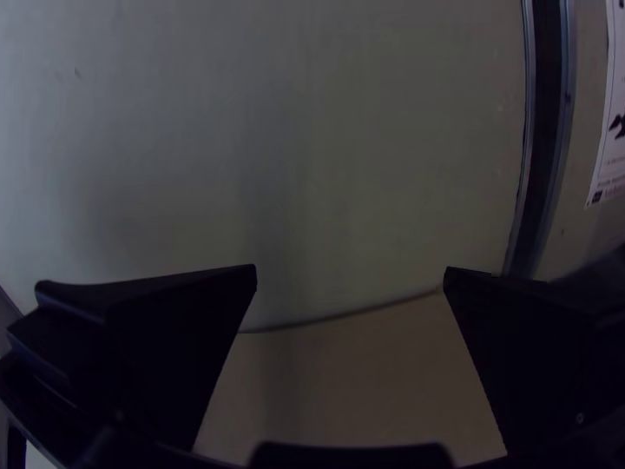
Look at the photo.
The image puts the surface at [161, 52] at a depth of 29 cm.
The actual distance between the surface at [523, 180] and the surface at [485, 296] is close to 48 cm.
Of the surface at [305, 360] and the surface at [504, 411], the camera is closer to the surface at [504, 411].
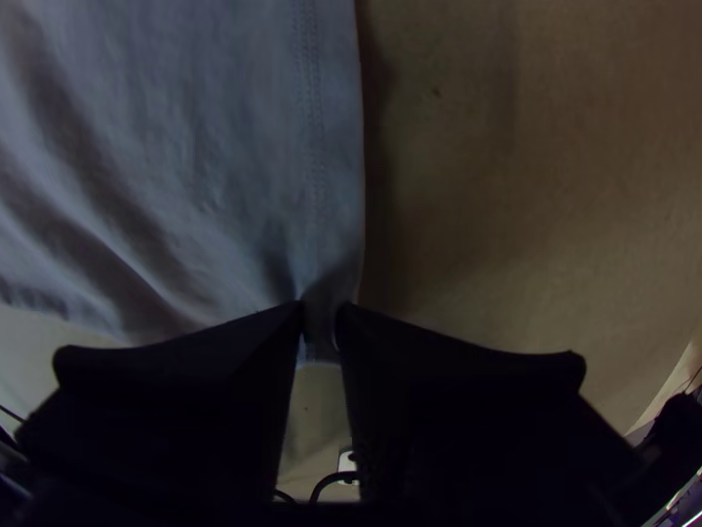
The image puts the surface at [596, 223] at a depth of 11 cm.
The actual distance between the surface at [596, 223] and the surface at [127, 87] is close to 18 cm.
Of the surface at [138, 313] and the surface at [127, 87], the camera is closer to the surface at [127, 87].
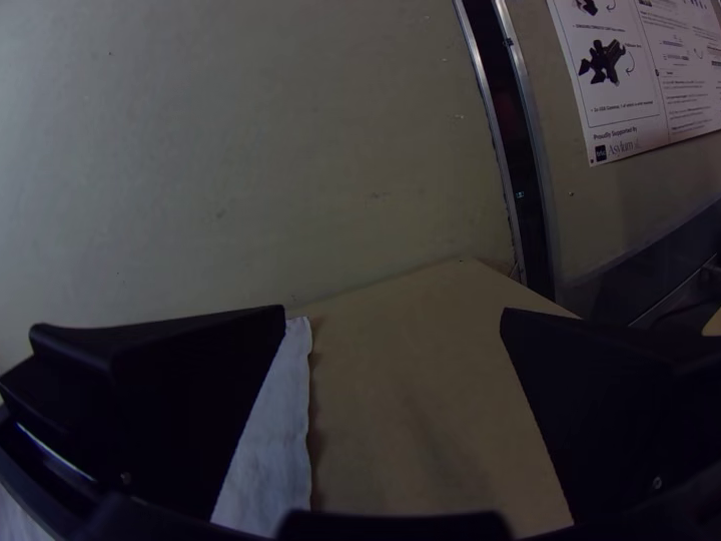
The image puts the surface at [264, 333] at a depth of 10 cm.
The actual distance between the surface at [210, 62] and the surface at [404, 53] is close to 33 cm.
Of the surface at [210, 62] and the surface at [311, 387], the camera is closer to the surface at [311, 387].
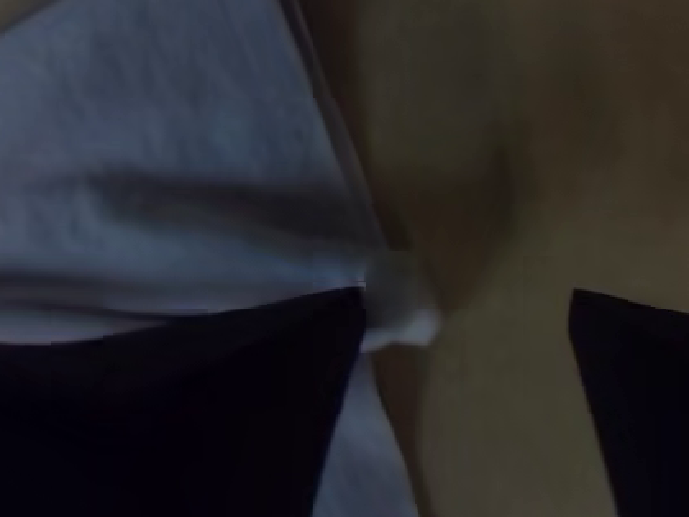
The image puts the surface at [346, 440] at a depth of 14 cm.
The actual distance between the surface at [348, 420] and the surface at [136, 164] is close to 8 cm.
